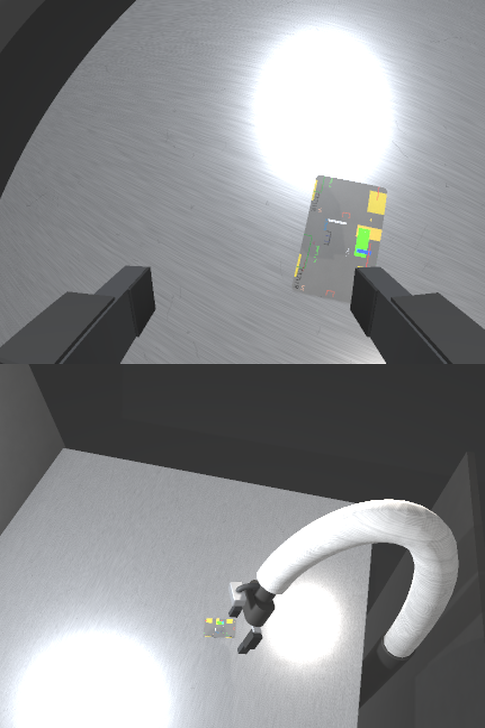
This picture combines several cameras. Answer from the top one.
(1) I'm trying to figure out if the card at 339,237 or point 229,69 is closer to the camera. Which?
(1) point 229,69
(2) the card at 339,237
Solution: (2) the card at 339,237
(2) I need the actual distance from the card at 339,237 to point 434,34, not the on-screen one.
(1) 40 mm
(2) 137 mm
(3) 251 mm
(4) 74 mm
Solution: (3) 251 mm
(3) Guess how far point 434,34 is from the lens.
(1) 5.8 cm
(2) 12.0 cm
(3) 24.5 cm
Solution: (3) 24.5 cm
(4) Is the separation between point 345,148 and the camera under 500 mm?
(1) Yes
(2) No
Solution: (1) Yes
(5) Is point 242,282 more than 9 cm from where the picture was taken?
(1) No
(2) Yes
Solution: (2) Yes
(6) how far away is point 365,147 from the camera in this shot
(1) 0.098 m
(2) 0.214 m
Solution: (2) 0.214 m
